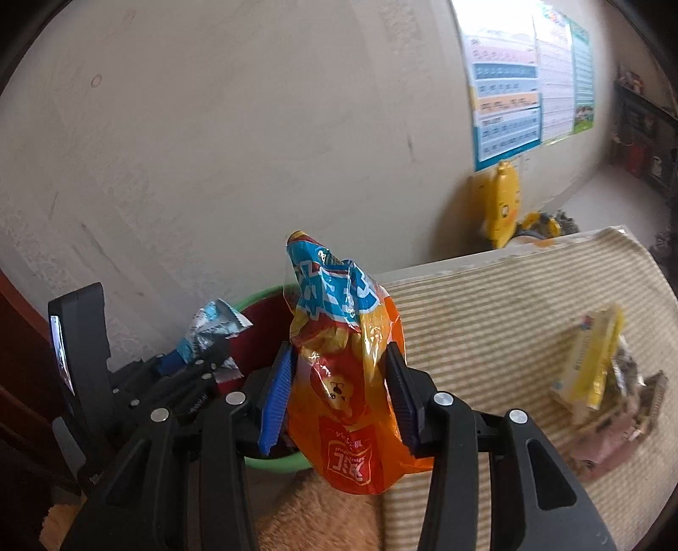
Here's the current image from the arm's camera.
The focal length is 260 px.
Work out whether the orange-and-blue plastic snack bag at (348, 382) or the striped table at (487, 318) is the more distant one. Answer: striped table
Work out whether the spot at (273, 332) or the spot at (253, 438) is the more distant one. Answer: spot at (273, 332)
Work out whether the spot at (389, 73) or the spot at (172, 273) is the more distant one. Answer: spot at (172, 273)
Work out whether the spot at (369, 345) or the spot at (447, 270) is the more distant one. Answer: spot at (447, 270)
